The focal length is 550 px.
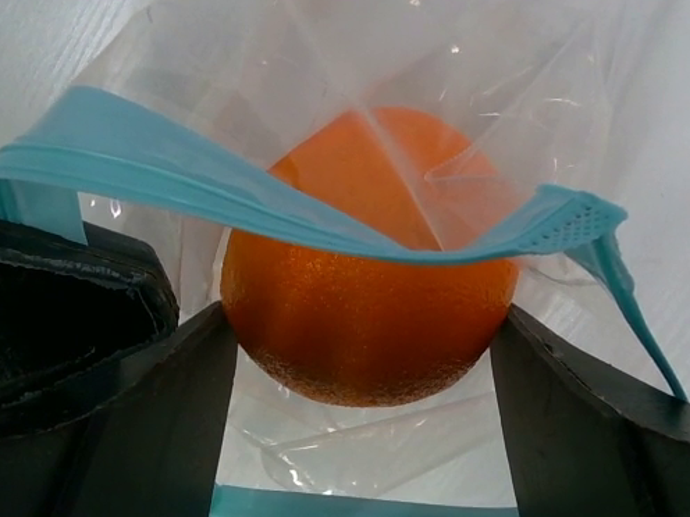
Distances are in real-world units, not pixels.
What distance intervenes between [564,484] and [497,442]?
9.9 cm

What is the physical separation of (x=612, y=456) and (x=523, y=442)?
49 mm

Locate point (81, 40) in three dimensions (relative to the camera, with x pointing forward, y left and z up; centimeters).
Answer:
(18.2, 8.7, 7.2)

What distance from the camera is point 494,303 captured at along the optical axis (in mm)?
122

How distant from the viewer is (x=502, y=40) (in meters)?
0.167

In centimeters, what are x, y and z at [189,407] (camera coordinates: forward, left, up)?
(11.5, 3.2, -3.1)

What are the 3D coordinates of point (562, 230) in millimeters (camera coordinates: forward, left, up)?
(103, -42, 6)

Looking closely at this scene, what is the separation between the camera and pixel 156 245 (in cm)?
18.9

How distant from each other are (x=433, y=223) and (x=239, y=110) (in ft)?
0.313

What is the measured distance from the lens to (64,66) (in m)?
0.184

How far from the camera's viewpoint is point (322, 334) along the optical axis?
0.384 feet

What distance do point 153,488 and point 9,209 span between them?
0.052 meters

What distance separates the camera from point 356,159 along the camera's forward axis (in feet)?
0.378

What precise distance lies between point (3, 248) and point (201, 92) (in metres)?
0.117

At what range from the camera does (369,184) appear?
0.113m

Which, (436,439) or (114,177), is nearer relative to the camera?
(114,177)

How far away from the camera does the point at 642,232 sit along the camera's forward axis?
0.173 meters

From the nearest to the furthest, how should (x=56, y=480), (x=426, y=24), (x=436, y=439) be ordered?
1. (x=56, y=480)
2. (x=426, y=24)
3. (x=436, y=439)

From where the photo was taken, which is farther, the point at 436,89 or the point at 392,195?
the point at 436,89

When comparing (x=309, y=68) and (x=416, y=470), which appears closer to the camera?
(x=309, y=68)

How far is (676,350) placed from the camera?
179mm

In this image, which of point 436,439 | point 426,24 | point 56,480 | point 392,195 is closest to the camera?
point 56,480

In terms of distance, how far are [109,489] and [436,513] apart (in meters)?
0.148
